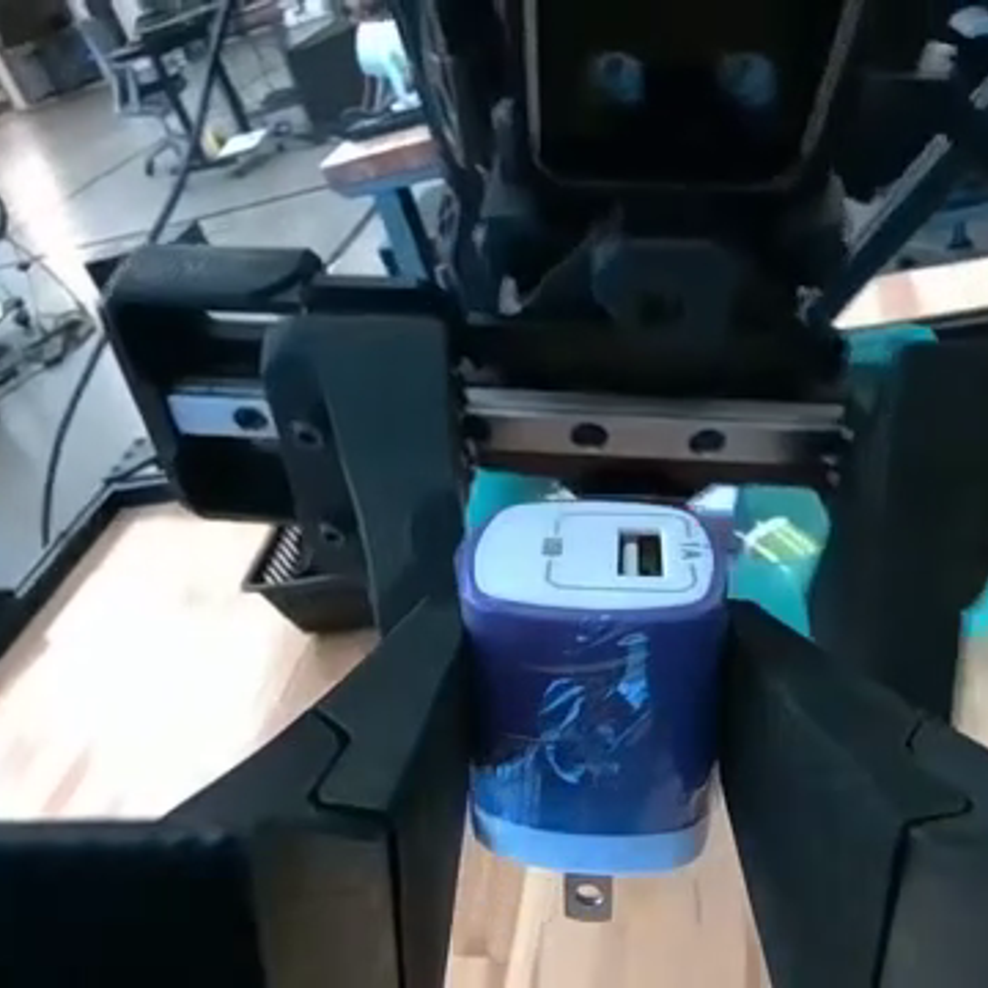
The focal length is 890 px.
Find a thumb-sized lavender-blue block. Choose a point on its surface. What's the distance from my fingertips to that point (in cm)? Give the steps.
Where the fingertips would meet: at (584, 658), depth: about 11.0 cm
Thumb-sized lavender-blue block: at (596, 684), depth: about 9.0 cm
Ahead = object depth - fingertip depth = 9.0 - 11.0 = -2.0 cm
Right of the fingertips: about -0.1 cm
Down from the fingertips: about -0.1 cm
Straight-line distance = sqrt(ahead^2 + right^2 + down^2) = sqrt((-2.0)^2 + (-0.1)^2 + (-0.1)^2) = 2.0 cm
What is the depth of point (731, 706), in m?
0.09
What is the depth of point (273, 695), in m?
0.51
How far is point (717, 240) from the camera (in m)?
0.14
